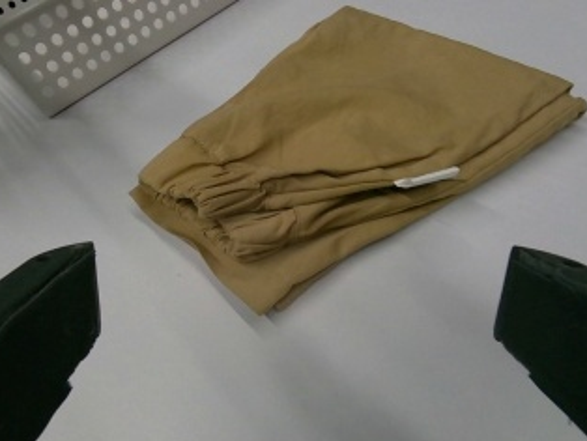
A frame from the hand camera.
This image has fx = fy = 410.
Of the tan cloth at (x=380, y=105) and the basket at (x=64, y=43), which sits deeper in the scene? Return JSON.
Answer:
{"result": "basket"}
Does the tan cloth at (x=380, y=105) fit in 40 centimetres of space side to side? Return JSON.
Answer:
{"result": true}
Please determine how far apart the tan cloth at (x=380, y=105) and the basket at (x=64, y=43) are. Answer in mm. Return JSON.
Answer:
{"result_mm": 263}
